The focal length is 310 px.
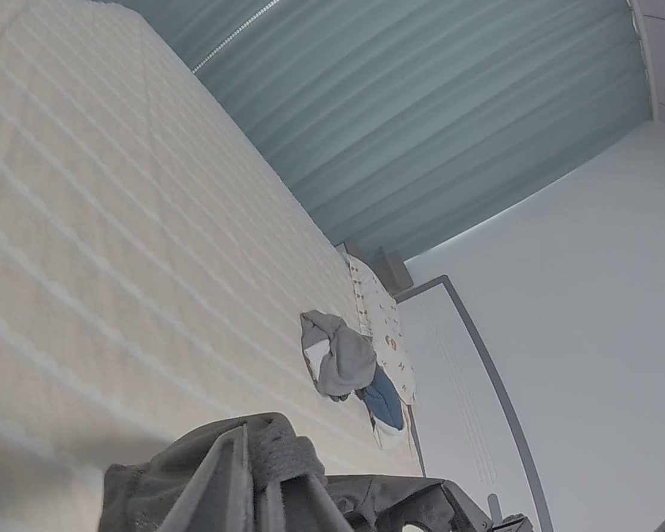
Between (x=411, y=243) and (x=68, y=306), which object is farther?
(x=411, y=243)

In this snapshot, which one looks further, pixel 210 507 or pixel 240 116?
pixel 240 116

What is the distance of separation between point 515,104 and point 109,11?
1.951 meters

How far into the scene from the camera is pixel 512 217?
6.279 ft

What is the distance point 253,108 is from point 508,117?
4.630 ft

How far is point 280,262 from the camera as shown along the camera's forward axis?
86.2cm

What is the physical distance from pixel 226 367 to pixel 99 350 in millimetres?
218

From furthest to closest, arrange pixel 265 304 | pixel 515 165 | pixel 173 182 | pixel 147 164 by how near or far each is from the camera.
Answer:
pixel 515 165 → pixel 265 304 → pixel 173 182 → pixel 147 164

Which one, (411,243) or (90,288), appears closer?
(90,288)

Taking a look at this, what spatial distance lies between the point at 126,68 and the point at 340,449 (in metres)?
1.080

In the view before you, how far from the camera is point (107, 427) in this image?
0.754 feet

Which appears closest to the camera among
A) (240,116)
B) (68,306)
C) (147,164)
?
(68,306)

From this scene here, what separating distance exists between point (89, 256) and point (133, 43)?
2.679ft

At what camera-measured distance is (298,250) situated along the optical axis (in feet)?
3.495

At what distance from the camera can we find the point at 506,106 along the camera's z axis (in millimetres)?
1580

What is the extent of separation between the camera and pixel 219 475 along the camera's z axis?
0.066 m

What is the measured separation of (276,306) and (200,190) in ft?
1.051

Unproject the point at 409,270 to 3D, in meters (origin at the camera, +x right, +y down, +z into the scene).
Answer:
(0.509, 0.027, 2.079)

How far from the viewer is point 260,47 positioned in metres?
1.254

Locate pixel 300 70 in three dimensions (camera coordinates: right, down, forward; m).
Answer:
(-0.111, -0.942, 1.351)

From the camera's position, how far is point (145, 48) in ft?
2.441

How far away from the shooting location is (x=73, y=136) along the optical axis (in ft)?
1.127

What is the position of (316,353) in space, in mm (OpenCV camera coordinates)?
(-34, 207, 723)
